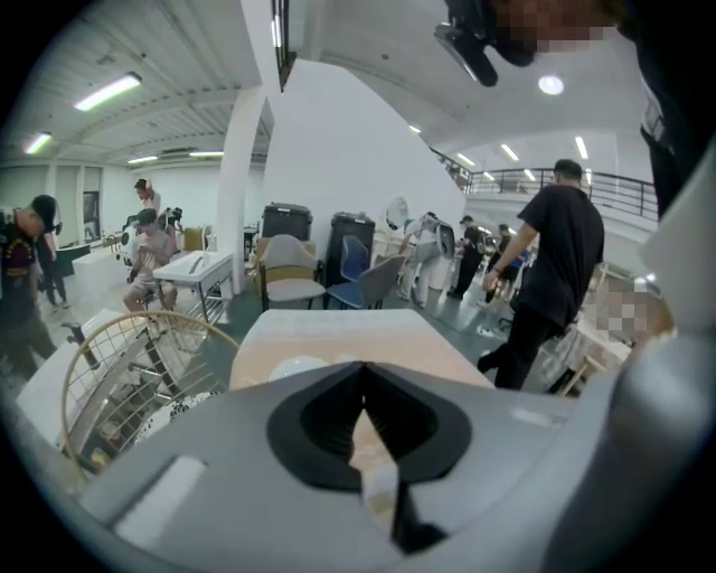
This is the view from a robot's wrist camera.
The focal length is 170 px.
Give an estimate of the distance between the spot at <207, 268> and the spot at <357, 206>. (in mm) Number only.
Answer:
2284
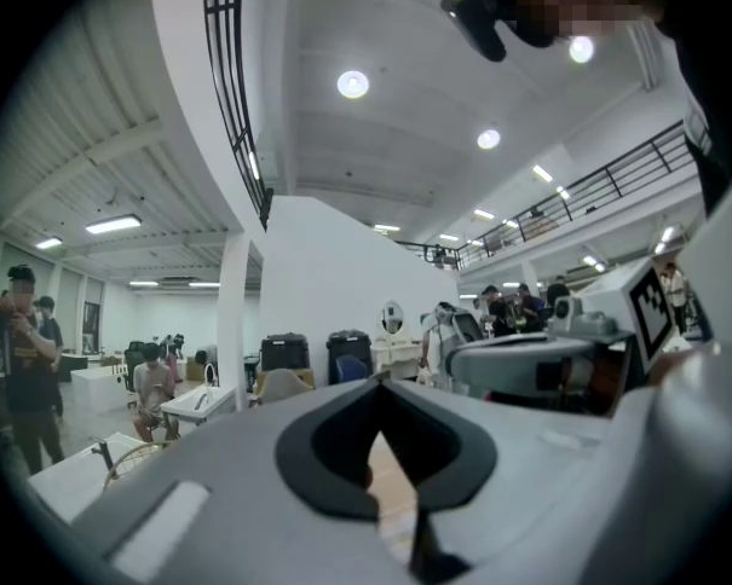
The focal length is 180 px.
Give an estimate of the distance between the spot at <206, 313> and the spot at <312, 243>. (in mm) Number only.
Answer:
3937
